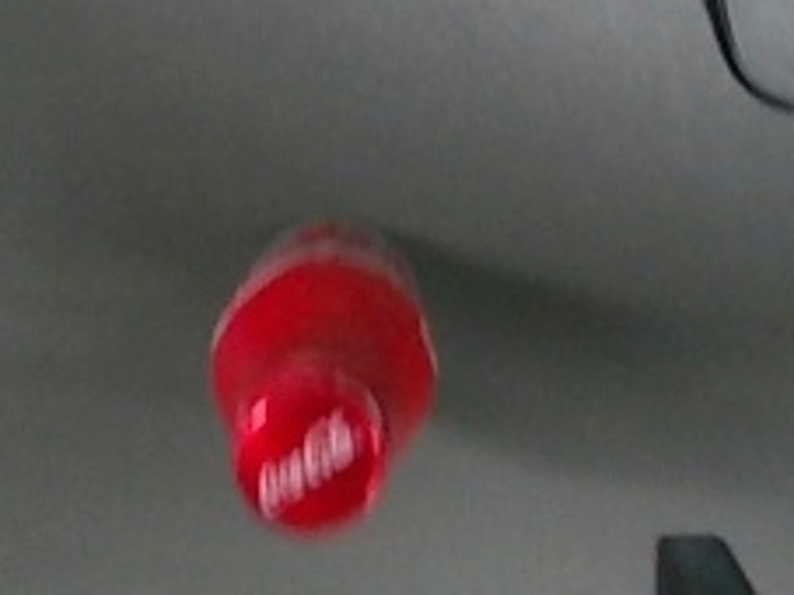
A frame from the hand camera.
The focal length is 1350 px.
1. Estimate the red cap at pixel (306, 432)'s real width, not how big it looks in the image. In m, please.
0.03
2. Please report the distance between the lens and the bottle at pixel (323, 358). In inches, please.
10
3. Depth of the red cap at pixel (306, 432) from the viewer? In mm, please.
232
